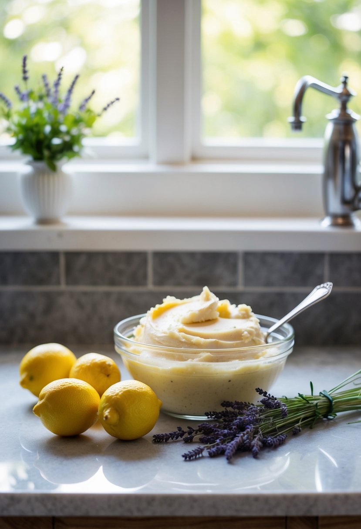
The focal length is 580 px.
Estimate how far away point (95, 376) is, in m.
1.04
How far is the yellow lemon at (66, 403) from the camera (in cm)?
89.6
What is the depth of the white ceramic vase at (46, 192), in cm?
141.5
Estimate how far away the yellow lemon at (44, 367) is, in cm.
106.7
